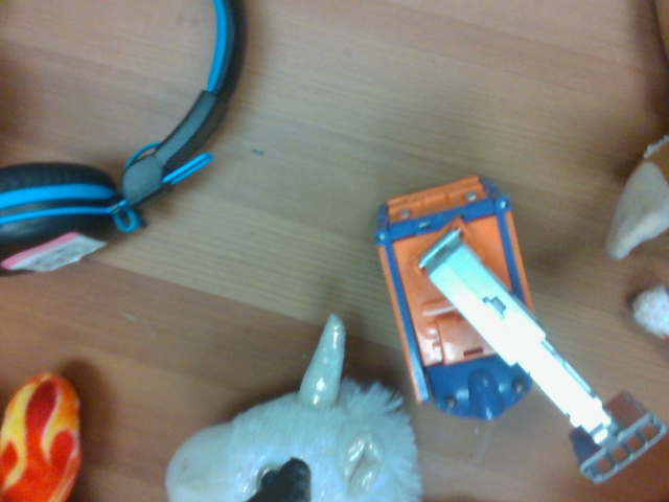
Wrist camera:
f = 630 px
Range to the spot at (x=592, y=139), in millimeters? approximately 225 mm
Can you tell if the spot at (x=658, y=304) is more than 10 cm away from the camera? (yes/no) yes
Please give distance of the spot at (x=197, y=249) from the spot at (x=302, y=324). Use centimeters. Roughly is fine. approximately 5 cm
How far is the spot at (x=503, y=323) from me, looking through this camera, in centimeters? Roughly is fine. approximately 17 cm
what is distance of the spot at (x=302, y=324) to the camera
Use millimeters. approximately 241 mm
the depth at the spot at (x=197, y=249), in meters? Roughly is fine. approximately 0.24 m
